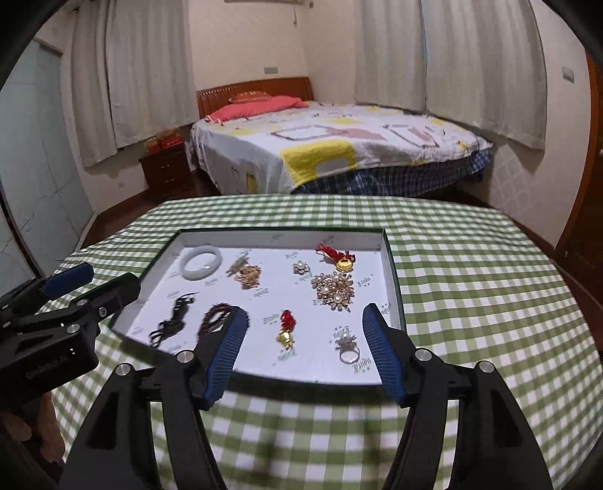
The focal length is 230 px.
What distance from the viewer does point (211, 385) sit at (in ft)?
0.21

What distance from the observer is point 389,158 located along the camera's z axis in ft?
2.21

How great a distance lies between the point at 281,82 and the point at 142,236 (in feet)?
8.53

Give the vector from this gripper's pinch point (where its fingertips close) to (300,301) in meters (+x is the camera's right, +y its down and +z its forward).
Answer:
(-0.006, 0.020, 0.133)

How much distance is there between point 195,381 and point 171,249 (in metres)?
0.33

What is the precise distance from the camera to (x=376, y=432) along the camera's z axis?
142 millimetres

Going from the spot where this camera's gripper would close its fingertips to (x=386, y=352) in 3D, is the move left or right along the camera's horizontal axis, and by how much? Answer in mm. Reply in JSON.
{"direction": "right", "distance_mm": 33}

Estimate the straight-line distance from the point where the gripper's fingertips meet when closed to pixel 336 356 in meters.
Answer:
0.10

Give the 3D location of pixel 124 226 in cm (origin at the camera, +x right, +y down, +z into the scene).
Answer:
(-159.9, -23.3, 159.0)

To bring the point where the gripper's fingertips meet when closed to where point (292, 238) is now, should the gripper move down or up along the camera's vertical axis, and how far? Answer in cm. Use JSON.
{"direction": "up", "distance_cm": 5.7}

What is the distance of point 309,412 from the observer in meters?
0.16

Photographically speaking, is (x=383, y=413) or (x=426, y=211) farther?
(x=426, y=211)

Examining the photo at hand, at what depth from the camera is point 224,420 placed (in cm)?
15.7

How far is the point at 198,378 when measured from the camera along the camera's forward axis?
0.07 meters

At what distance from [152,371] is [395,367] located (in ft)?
0.30

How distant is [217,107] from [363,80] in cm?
148.3

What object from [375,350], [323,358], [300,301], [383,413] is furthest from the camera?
[300,301]

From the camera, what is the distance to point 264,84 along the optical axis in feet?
6.82

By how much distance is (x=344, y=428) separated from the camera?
0.15m

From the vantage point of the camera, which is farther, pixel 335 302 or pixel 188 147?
pixel 188 147

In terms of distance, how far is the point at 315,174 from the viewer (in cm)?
57.2

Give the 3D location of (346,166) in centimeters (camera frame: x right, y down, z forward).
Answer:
(11.7, -23.9, 60.2)

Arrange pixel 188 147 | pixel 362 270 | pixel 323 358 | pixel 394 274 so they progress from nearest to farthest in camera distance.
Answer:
pixel 323 358
pixel 394 274
pixel 362 270
pixel 188 147

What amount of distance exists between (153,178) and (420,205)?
85.92 inches

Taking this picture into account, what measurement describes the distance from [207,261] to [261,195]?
265 mm

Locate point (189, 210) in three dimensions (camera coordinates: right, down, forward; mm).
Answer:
(-289, -105, 527)
